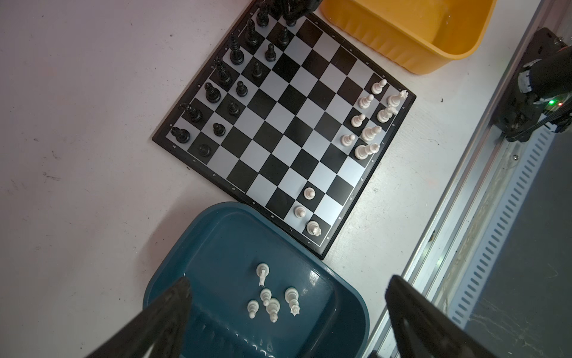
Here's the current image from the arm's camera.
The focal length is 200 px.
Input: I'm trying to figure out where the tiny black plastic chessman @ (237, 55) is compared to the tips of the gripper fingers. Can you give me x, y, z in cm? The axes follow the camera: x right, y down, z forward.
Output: (-6.8, -20.6, 18.3)
